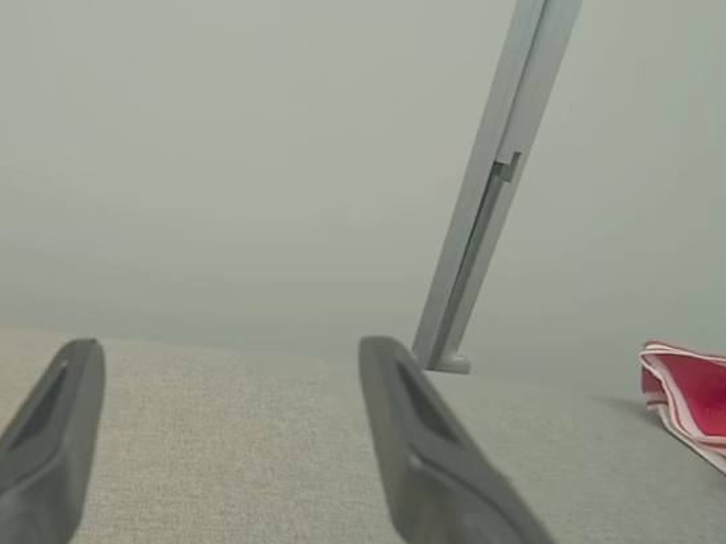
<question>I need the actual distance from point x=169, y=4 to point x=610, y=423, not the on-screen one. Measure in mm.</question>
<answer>528</answer>
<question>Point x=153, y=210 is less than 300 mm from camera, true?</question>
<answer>No.</answer>
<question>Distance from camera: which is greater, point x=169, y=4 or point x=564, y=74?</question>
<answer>point x=564, y=74</answer>
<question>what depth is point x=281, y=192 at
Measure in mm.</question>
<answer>716</answer>
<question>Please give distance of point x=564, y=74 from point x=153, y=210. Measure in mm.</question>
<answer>465</answer>
